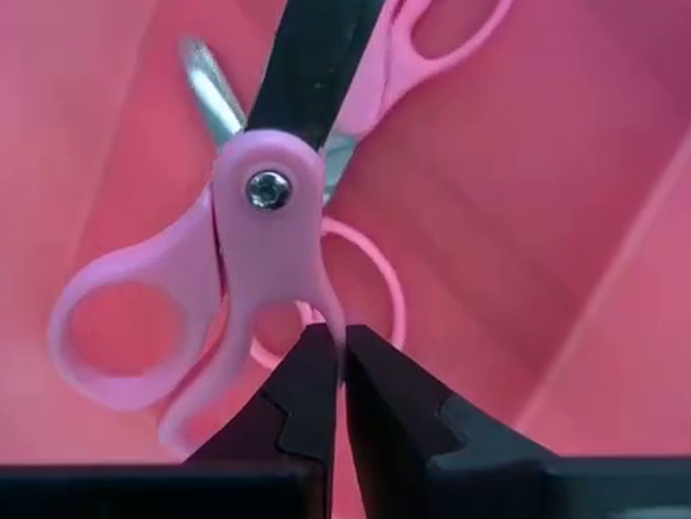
How much distance separates the camera from the surface at column 375, row 79?
15.4 cm.
Depth reading at the surface at column 105, row 194?
18.7 cm.
In this picture, how far from the camera is the surface at column 627, row 174?
15.8 cm.
What is the direct line distance between the surface at column 105, row 194 and the surface at column 458, row 169?
12.3 cm.
